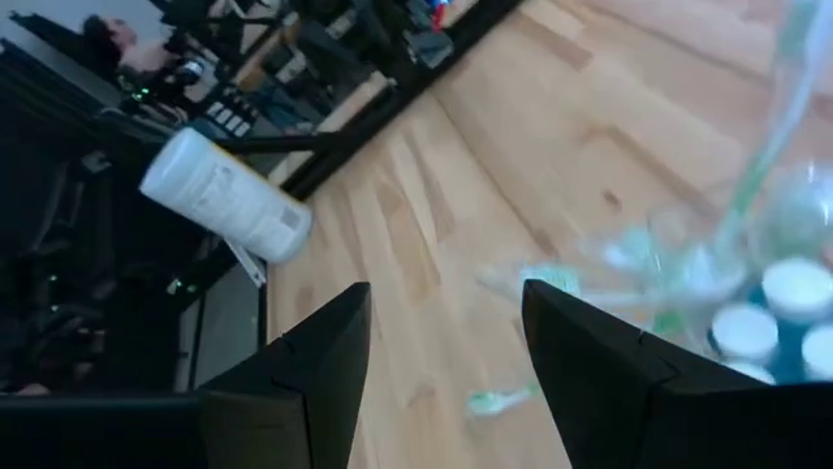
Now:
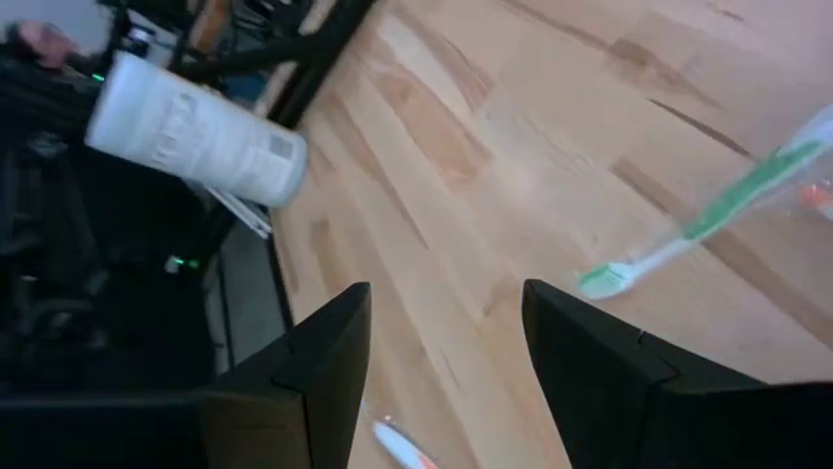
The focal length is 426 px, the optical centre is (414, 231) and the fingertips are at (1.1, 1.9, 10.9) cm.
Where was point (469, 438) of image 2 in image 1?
out of view
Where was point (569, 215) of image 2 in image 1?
[478, 348]
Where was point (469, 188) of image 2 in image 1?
[421, 302]
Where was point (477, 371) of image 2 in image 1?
[392, 447]
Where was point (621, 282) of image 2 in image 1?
[495, 406]
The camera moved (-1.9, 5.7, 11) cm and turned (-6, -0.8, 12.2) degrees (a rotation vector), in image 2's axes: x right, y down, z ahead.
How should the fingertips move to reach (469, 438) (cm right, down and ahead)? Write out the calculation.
Same point in image 1: out of view, so can't triangulate
Depth ~ 26.9 cm
Right of the camera = (x - centre x) * depth / focal length = (469 - 414) * 26.9 / 426 = 3.5 cm
Down from the camera = (y - centre y) * depth / focal length = (438 - 231) * 26.9 / 426 = 13.1 cm
From the fingertips = (right, down, depth) - fingertips = (3.5, 13.1, 26.9) - (1.1, 1.9, 10.9) = (2.4, 11.2, 16.0) cm
Would the fingertips close on that exact spot? no
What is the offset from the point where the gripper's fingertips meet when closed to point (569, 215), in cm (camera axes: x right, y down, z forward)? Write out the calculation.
Same point in image 1: (478, 348)
Lens distortion: small
Without the rotation = (478, 348) rotated by (6, 0.8, -12.2) degrees = (501, 285)
Disparity in y = 285 - 215 = 70 px
Pixels from centre = 285 - 231 = 54 px
Depth = (focal length * move down - pixels from centre * move ahead) / disparity = (426 * 5.7 - 54 * 11) / 70 = (2428.2 - 594) / 70 = 1834.2 / 70 = 26.2 cm
Right of the camera = (x - centre x) * depth / focal length = (569 - 414) * 26.2 / 426 = 9.5 cm
Down from the camera = (y - centre y) * depth / focal length = (215 - 231) * 26.2 / 426 = -1.0 cm
From the fingertips = (right, down, depth) - fingertips = (9.5, -1.0, 26.2) - (1.1, 1.9, 10.9) = (8.4, -2.9, 15.3) cm
Would the fingertips close on that exact spot? no
